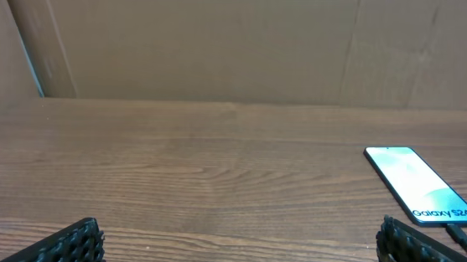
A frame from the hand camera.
Query: In this wrist-cam shot, is the phone at pixel (434, 207) on the left or the right side of the fingers?
(1) left
(2) right
Result: (2)
Query: Would the phone at pixel (434, 207) remain out ahead of the end effector after it moves 4 inches forward?
(1) Yes
(2) No
Result: (1)
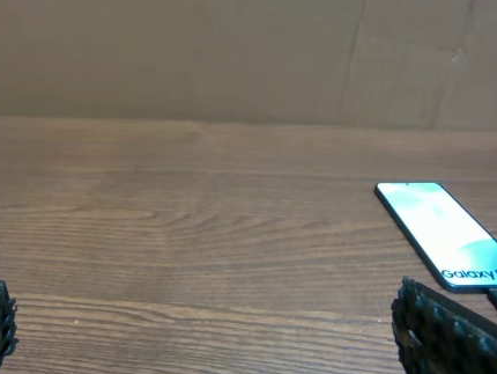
Query: In this wrist-cam shot, is the phone at pixel (472, 265) on the left or the right side of the fingers?
(1) left
(2) right
Result: (2)
Query: Would the phone at pixel (472, 265) remain out ahead of the end effector after it moves 5 inches forward?
(1) Yes
(2) No
Result: (1)
